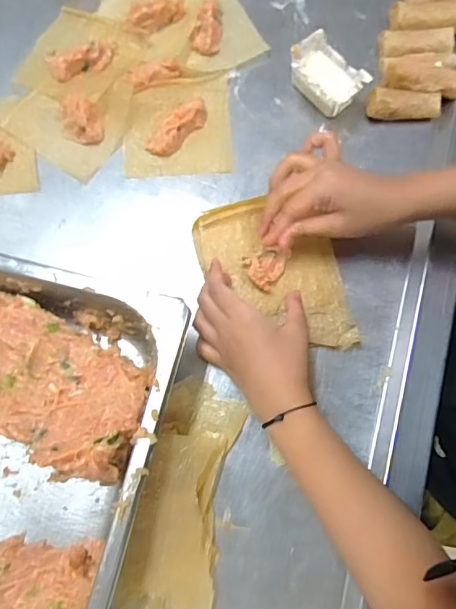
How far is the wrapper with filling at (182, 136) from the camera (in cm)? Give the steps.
Edges: (124, 135), (231, 135)
Physical size ≈ 11.4 cm
Size in the image = 231 - 124 = 107 px
Focal length ≈ 460 px
Distance from the camera = focal length × physical size / size in the image = 460 × 11.4 / 107 = 49.0 cm
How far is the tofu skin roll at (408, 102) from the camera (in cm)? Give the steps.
Edges: (366, 102), (441, 110)
Physical size ≈ 8.1 cm
Size in the image = √((441 - 366)² + (110 - 102)²) = 75 px
Distance from the camera = focal length × physical size / size in the image = 460 × 8.1 / 75 = 49.7 cm
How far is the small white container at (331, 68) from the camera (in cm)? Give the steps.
Edges: (293, 45), (353, 101)
Physical size ≈ 8.6 cm
Size in the image = √((353 - 293)² + (101 - 45)²) = 82 px
Distance from the camera = focal length × physical size / size in the image = 460 × 8.6 / 82 = 48.2 cm
